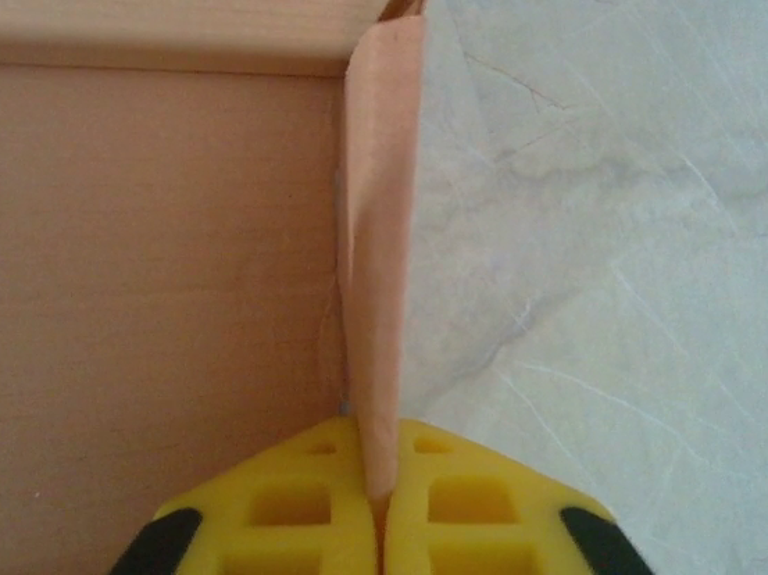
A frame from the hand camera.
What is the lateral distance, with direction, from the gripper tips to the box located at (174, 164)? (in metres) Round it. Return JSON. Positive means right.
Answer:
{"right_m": -0.03}
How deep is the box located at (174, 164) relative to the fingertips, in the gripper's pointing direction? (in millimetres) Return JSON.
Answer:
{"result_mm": 20}
